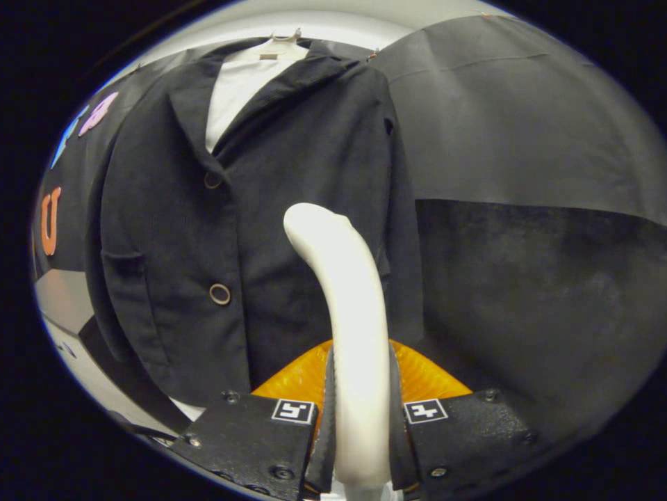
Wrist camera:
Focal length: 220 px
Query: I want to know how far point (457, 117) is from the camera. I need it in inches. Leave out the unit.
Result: 10.1
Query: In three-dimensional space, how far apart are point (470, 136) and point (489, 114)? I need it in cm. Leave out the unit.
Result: 6.1
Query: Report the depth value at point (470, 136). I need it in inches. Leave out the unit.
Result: 9.7
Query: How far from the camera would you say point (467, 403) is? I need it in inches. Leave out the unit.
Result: 2.1
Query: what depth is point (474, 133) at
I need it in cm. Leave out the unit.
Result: 23.9
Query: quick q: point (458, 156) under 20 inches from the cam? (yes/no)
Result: Yes.
